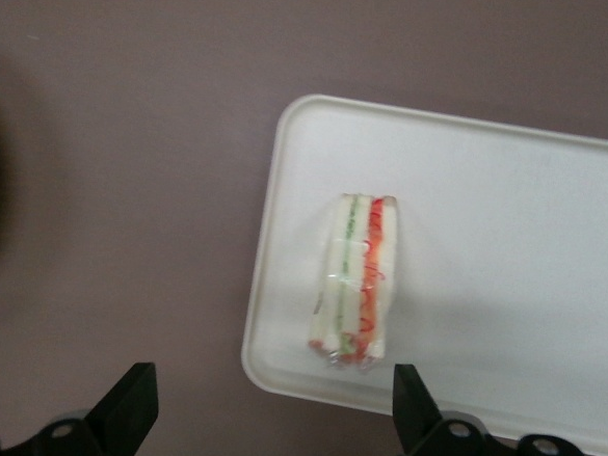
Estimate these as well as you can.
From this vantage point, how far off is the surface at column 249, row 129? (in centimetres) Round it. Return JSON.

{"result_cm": 36}

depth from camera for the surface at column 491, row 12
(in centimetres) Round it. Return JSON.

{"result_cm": 34}

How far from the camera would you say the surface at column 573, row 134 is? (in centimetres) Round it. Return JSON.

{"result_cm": 34}

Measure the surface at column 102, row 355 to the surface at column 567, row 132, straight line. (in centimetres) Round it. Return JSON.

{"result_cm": 47}

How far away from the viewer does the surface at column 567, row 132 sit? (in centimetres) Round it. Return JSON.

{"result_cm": 34}

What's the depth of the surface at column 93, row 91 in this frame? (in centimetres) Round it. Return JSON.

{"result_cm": 37}

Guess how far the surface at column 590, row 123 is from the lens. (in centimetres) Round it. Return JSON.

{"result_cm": 33}

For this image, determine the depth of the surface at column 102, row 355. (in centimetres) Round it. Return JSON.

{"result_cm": 39}

